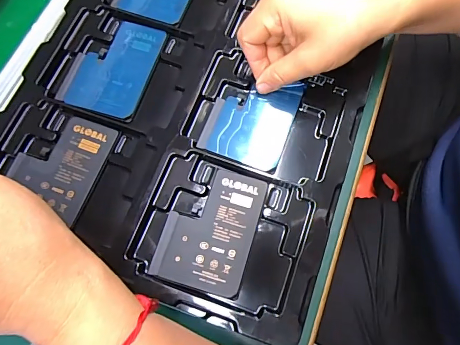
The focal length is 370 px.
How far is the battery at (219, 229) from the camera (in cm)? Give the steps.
Endpoints: (227, 170), (190, 288)
Physical size ≈ 9.3 cm
Size in pixels = √((227 - 190)² + (288 - 170)²) = 124 px
Distance = focal length × physical size / size in pixels = 370 × 9.3 / 124 = 27.8 cm
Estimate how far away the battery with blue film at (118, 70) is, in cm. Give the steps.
Endpoints: (130, 22), (91, 112)
Physical size ≈ 8.6 cm
Size in pixels = √((130 - 91)² + (112 - 22)²) = 98 px
Distance = focal length × physical size / size in pixels = 370 × 8.6 / 98 = 32.5 cm
